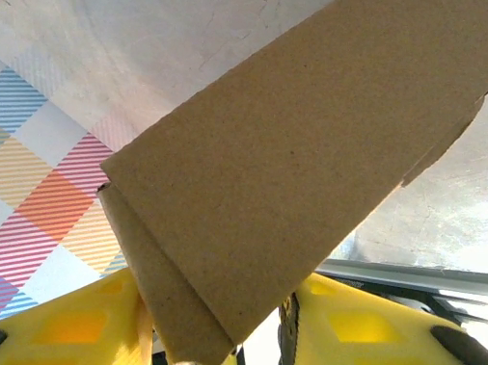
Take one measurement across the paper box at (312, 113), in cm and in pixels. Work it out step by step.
True span ≈ 4.7 cm
Edge pixels: (254, 52), (388, 194)
Span in the image = √((388 − 254)² + (194 − 52)²) = 195 px
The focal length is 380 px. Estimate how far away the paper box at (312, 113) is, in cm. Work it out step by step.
Depth = focal length × true span / span in the image = 380 × 4.7 / 195 = 9.2 cm
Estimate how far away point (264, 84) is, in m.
0.095
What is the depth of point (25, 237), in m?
0.602
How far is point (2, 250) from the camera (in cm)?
58.7
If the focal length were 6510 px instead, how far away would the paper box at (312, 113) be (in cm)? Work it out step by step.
Depth = focal length × true span / span in the image = 6510 × 4.7 / 195 = 156.9 cm
